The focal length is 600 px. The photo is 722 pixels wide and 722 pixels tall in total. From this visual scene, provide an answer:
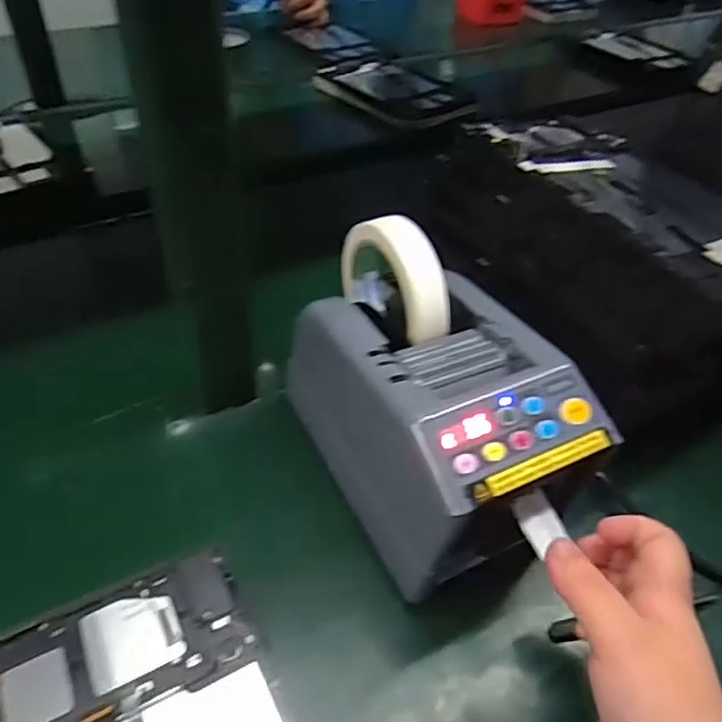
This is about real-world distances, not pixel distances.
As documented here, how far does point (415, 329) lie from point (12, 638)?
0.260 m

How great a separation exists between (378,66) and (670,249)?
0.841 m

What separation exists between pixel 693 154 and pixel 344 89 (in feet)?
2.223

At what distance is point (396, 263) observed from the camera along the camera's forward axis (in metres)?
0.349

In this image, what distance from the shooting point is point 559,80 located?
1.598m

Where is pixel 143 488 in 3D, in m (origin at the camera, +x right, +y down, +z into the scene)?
(-0.160, 0.094, 0.443)

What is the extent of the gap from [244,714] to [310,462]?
172 mm

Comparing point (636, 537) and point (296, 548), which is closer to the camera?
point (636, 537)

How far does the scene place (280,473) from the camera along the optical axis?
436mm

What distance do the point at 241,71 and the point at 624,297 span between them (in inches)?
37.84

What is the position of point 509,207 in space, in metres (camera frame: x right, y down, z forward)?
(0.111, -0.115, 0.451)

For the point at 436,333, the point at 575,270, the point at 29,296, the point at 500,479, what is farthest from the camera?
the point at 29,296

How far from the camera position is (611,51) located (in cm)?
126.0

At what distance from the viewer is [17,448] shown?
0.433m

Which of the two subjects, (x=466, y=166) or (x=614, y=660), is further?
(x=466, y=166)

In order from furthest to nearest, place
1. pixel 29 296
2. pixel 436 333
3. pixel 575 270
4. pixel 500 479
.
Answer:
pixel 29 296, pixel 575 270, pixel 436 333, pixel 500 479

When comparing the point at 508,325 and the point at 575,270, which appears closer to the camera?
the point at 508,325

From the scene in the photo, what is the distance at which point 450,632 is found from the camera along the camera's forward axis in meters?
0.366

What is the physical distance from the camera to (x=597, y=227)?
15.15 inches

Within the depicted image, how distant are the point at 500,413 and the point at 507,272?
0.195m

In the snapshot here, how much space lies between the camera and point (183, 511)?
44.0 centimetres

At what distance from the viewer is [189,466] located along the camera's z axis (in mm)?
445

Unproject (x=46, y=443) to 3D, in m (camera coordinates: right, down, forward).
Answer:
(-0.229, 0.060, 0.439)
